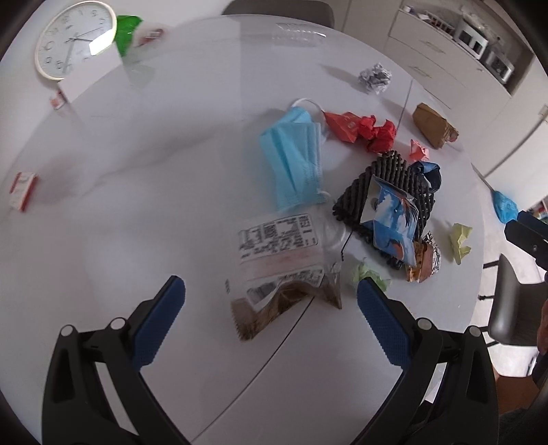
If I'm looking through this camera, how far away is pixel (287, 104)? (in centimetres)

About 27.0 cm.

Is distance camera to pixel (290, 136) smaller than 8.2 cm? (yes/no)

No

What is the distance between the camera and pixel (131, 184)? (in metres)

Depth: 0.208 m.

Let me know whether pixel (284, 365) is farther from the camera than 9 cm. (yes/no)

Yes

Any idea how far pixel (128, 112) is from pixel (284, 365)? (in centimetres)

Around 41.2 cm.

